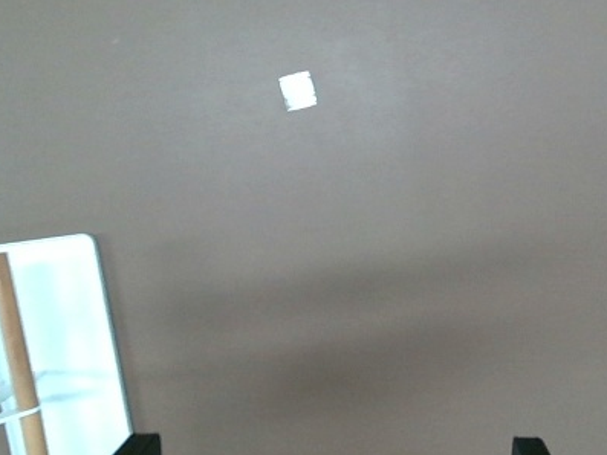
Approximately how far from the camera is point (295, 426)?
562 mm

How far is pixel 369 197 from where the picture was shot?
1.746ft

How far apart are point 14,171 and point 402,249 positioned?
1.145ft

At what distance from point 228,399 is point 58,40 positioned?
13.82 inches

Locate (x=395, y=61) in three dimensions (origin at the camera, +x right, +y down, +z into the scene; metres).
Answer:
(0.081, -0.147, 0.517)

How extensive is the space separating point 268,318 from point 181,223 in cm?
11.6

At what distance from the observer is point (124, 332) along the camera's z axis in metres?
0.561

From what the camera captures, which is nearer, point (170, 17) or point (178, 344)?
point (170, 17)

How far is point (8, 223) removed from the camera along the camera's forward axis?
1.823 feet

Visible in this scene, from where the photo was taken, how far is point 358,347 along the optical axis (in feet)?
1.802

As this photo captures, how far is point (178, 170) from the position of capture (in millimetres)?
540

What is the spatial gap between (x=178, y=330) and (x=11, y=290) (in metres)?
0.146

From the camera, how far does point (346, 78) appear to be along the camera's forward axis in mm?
521

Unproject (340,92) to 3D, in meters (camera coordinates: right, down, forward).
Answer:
(0.033, -0.119, 0.523)

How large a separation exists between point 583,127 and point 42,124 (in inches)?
18.91

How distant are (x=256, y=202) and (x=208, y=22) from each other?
0.161 meters

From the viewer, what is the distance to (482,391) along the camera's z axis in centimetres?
54.7

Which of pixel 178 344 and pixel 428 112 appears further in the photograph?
pixel 178 344

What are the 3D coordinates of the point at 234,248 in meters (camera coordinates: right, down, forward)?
(-0.060, 0.019, 0.546)

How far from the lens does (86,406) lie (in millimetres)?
567
